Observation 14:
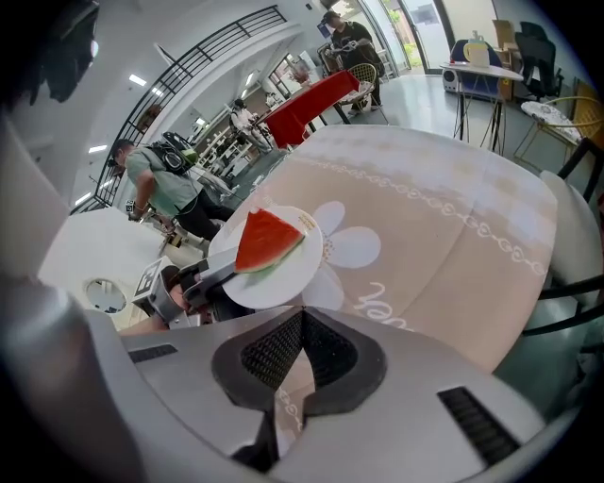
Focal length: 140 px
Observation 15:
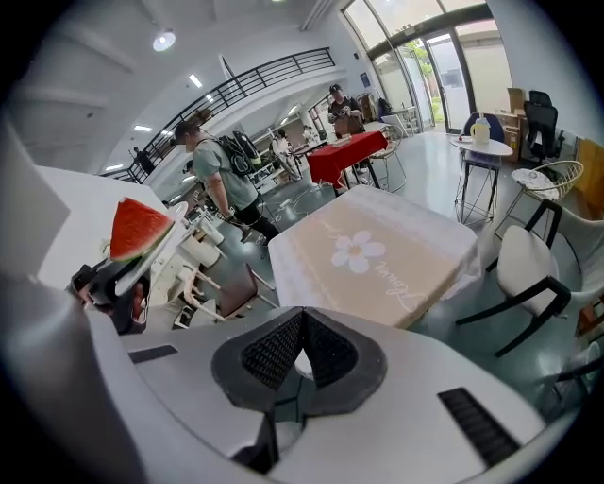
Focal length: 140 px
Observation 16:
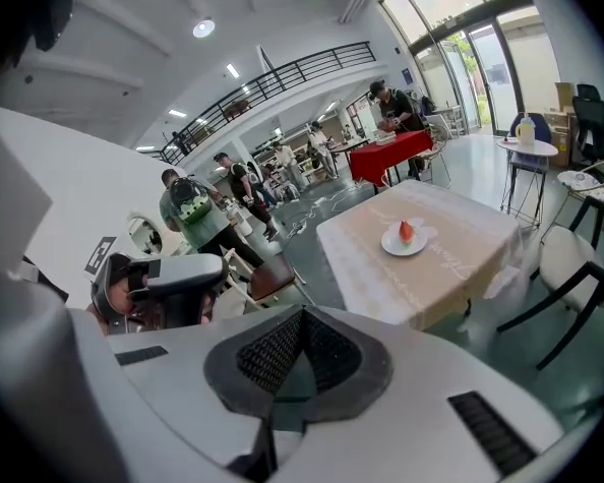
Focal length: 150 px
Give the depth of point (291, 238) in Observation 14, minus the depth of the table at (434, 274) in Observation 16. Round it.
-16 centimeters

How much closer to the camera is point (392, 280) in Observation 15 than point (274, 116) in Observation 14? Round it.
75 centimeters

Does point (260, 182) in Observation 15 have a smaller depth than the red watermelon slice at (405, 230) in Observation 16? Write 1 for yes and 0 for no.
0

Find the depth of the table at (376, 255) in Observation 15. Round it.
41 centimeters

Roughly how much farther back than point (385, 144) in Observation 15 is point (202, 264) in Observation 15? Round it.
121 centimeters

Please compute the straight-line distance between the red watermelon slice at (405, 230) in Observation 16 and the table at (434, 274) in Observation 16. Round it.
17 centimeters

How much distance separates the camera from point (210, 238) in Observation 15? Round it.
283 centimeters

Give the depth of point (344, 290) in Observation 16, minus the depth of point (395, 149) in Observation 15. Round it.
-90 centimeters

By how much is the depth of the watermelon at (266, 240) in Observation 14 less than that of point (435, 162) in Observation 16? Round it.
189 centimeters

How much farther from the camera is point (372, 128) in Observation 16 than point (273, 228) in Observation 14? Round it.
503 centimeters

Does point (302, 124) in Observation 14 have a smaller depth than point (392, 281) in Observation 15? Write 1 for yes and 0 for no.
0

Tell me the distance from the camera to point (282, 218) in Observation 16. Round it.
334 centimeters

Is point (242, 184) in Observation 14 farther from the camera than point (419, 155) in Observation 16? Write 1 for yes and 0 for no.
1

